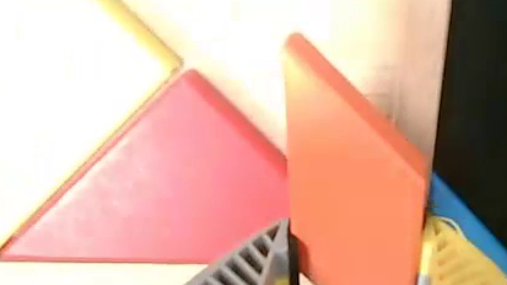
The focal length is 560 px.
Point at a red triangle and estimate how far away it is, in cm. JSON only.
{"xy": [189, 179], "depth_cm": 13.5}
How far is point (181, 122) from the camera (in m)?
0.130
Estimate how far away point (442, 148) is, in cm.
14.5
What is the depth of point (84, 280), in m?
0.144
